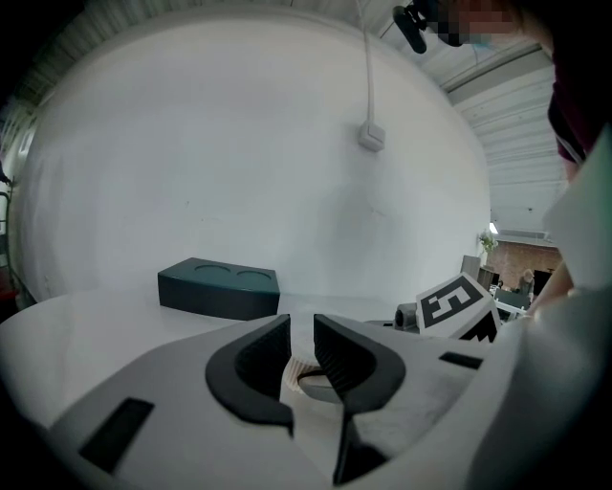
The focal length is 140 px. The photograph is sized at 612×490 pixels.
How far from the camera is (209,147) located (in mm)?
320

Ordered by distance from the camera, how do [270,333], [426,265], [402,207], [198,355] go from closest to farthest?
[198,355] < [270,333] < [402,207] < [426,265]

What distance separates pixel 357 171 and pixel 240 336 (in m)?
0.518

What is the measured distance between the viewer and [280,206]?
1.290ft

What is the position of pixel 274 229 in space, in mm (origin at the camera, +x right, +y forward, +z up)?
(-87, 397, 44)

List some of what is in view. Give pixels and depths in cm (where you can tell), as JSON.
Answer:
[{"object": "clear ridged lid", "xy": [303, 375]}, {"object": "dark teal box", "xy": [217, 287], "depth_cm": 23.4}]

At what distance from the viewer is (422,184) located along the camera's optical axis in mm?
532

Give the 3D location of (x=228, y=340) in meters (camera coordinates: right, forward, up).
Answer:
(-0.042, 0.064, -0.051)

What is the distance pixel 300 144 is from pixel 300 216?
225mm

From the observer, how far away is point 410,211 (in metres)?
0.522

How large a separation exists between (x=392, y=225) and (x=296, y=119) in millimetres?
499

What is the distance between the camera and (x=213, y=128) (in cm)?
31.3

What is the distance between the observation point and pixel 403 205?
0.506 metres

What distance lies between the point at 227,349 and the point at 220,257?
1.215 feet

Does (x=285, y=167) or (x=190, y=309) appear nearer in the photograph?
(x=190, y=309)

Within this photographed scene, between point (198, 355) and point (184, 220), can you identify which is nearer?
point (198, 355)

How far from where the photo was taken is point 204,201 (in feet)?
1.109

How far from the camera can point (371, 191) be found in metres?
0.461
